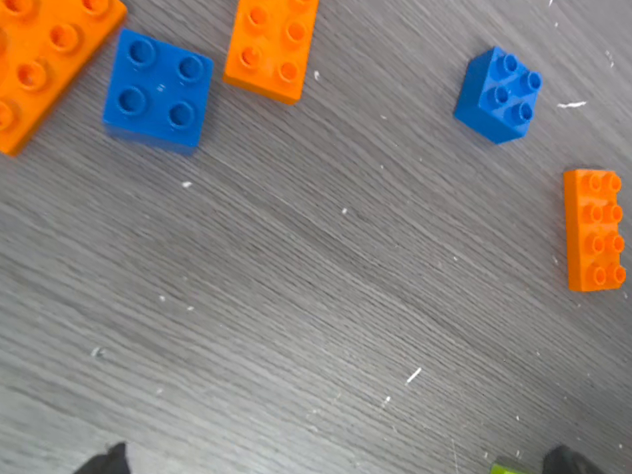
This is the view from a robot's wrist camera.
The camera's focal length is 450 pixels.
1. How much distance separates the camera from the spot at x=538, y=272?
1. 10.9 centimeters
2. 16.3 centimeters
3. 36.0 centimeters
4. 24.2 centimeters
4
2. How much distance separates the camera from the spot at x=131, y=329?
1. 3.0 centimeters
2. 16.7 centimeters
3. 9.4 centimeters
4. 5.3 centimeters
2
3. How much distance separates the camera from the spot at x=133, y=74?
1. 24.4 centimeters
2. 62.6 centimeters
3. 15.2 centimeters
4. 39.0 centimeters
3
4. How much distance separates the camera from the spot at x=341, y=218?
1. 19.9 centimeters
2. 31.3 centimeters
1
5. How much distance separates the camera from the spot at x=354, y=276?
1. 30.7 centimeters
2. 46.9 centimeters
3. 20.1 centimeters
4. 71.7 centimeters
3
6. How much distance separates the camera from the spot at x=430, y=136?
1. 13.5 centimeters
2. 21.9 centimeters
2
